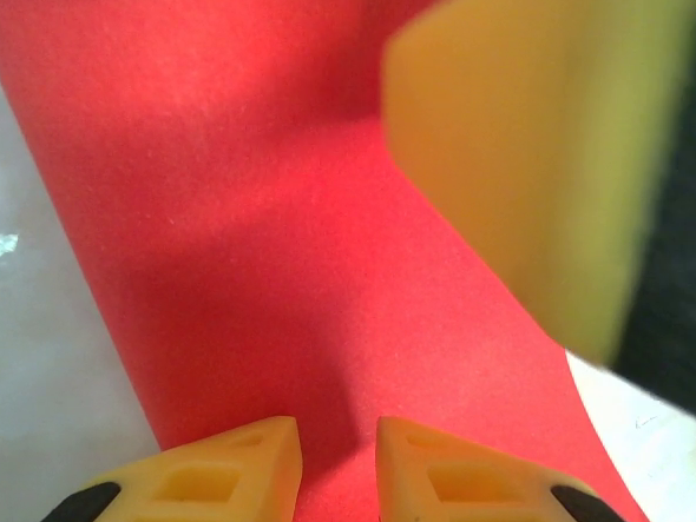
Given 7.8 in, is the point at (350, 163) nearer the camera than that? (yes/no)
Yes.
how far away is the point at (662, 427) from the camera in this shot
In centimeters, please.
15.4 cm.
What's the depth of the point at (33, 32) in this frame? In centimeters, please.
About 6.4 cm from the camera.
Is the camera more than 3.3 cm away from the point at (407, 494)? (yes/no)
Yes.
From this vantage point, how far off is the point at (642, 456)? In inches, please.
Approximately 6.0 in.
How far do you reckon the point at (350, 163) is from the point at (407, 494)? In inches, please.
The distance is about 2.3 in.
